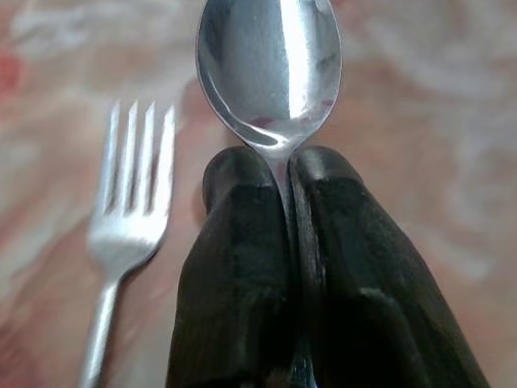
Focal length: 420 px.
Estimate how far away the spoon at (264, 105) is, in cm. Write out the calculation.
True size ≈ 3.7 cm
Endpoints: (211, 105), (333, 105)
Size in pixels = 333 - 211 = 122 px
Distance from the camera = focal length × true size / size in pixels = 420 × 3.7 / 122 = 12.7 cm
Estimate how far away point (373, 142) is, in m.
0.14
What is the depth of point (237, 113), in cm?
11.9
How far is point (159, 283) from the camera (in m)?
0.12
